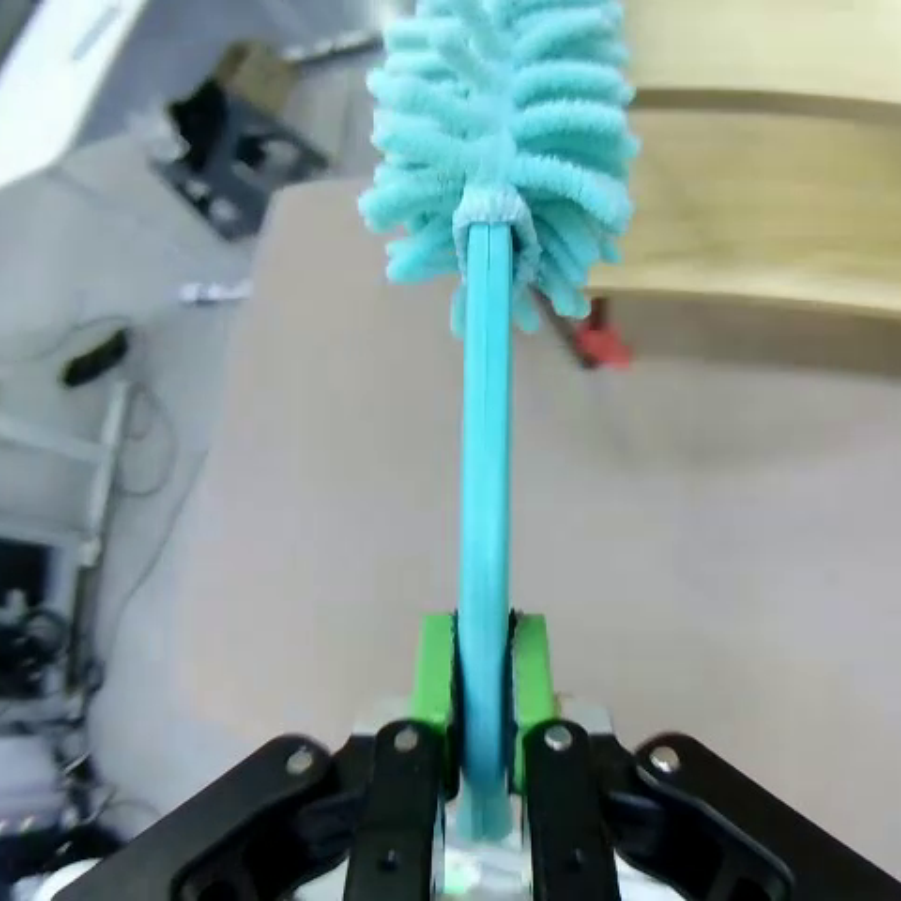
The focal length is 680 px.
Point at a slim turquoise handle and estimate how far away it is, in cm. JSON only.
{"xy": [487, 821], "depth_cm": 12.3}
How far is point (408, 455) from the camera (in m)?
0.60
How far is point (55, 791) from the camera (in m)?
1.71
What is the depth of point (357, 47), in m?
1.99
